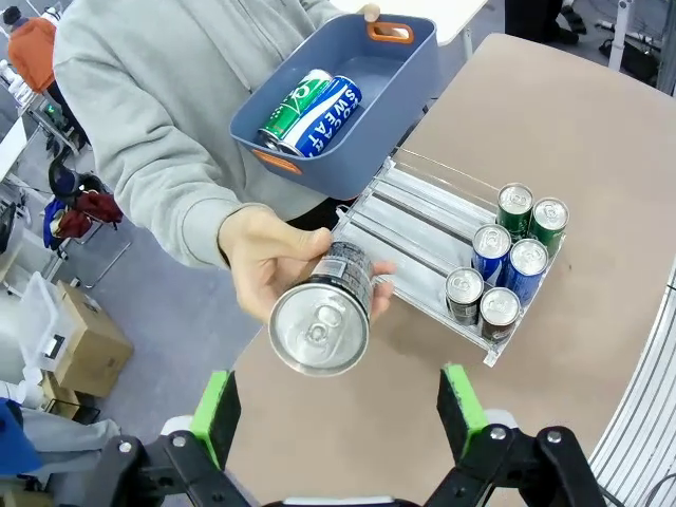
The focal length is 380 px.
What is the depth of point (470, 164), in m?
0.70
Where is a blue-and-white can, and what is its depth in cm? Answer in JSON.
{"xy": [336, 102], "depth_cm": 47.5}
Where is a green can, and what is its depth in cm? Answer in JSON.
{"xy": [514, 198], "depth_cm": 49.1}
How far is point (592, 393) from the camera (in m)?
0.47
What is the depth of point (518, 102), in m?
0.72
